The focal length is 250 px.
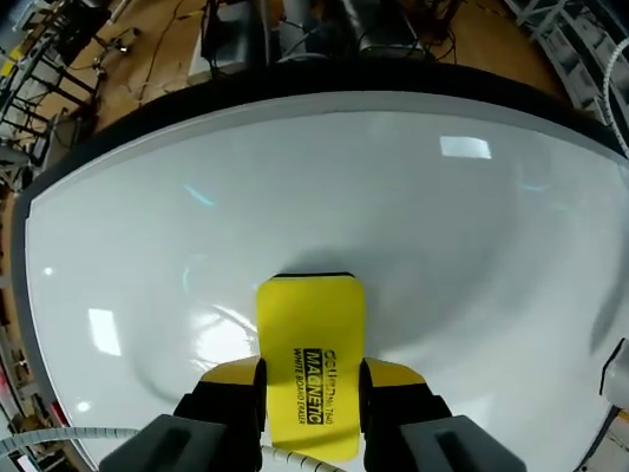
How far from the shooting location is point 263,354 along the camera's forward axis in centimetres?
10.2

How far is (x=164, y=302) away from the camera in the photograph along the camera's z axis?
0.139 metres

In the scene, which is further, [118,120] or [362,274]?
[118,120]

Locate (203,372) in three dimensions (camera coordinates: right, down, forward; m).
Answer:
(-0.073, 0.088, 0.134)

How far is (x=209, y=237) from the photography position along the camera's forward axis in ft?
0.456

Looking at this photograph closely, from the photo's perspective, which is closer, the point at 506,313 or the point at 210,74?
the point at 506,313

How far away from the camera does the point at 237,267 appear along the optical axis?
0.137 meters

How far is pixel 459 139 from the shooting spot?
0.132 m

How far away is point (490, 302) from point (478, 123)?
0.120 meters

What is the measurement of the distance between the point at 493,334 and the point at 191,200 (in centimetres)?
21.3

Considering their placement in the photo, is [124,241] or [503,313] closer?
[503,313]

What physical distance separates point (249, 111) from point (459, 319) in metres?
0.183

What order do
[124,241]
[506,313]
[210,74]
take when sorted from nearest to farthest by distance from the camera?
[506,313]
[124,241]
[210,74]

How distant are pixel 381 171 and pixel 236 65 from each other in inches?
30.65

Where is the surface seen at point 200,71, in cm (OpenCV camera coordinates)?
(-38.3, -56.7, 64.4)

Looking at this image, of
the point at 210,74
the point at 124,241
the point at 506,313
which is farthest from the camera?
the point at 210,74

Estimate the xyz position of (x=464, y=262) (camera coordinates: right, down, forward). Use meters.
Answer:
(0.089, 0.014, 0.127)

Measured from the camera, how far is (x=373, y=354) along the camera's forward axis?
12.8 centimetres

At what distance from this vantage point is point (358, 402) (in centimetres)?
9.5

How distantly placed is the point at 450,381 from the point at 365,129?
0.547 feet

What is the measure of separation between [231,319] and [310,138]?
115 mm

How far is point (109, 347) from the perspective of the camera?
5.55 inches

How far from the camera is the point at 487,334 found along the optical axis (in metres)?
0.123
